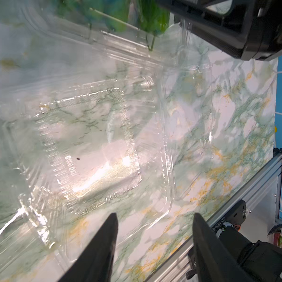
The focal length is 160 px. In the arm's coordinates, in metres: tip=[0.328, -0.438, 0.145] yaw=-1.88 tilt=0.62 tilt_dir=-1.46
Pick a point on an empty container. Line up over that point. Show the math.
Empty container: at (89, 146)
Spot straight below the gripper: (96, 156)
Gap right in the image: about -0.007 m
Gap up in the image: about 0.015 m
Image right, in the arm's axes = (cos(yaw), sin(yaw)) = (cos(-1.88), sin(-1.88)) = (-0.304, -0.953)
Image up, in the arm's axes = (-sin(yaw), cos(yaw)) = (0.953, -0.304)
Move = gap right * image right + gap up * image up = -0.007 * (-0.304, -0.953) + 0.015 * (0.953, -0.304) = (0.016, 0.002) m
Goal = tip + move = (0.328, -0.438) + (0.016, 0.002) = (0.344, -0.436) m
Length of the move = sqrt(0.016^2 + 0.002^2) = 0.016 m
Lined up already (within 0.02 m)? 0.016 < 0.02, so yes
